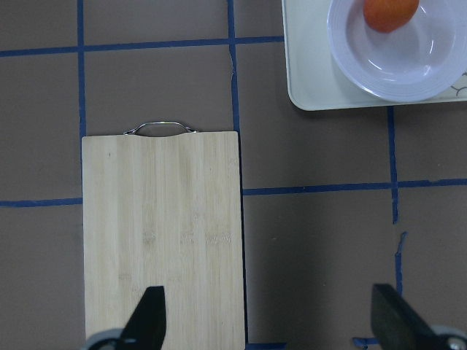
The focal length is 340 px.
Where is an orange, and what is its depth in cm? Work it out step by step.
Pixel: (384, 14)
Opposite edges: (364, 16), (412, 16)
Apparent size = 412 − 364 = 48 px
Actual size ≈ 6.6 cm
Depth = focal length × actual size / apparent size = 340 × 6.6 / 48 = 46.8 cm
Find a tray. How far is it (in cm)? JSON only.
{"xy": [318, 87], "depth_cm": 53.5}
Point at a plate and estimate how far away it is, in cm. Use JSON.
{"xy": [411, 63], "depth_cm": 53.4}
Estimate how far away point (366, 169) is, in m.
0.530
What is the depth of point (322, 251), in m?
0.529
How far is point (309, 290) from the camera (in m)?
0.529
